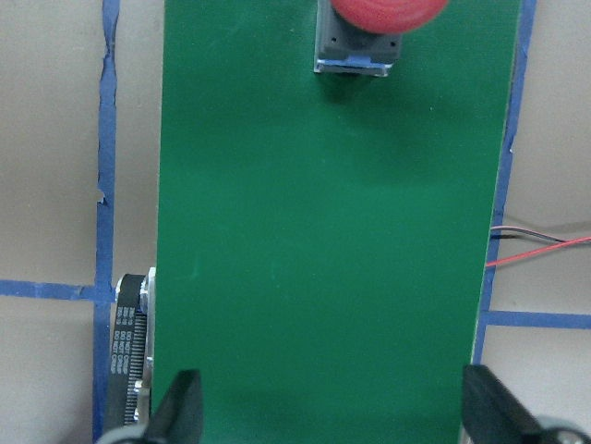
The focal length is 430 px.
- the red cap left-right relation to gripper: Right
